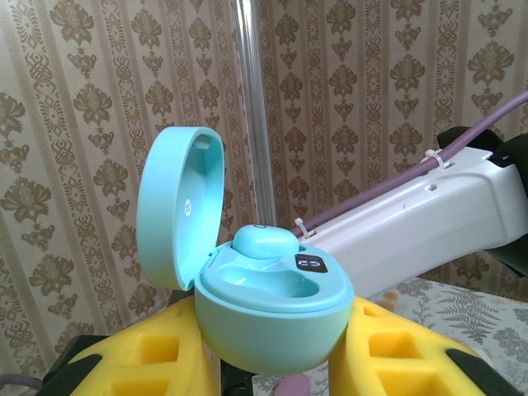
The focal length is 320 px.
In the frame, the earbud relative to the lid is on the right.
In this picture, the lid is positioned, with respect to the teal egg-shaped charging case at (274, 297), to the left.
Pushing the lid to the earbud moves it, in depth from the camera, farther
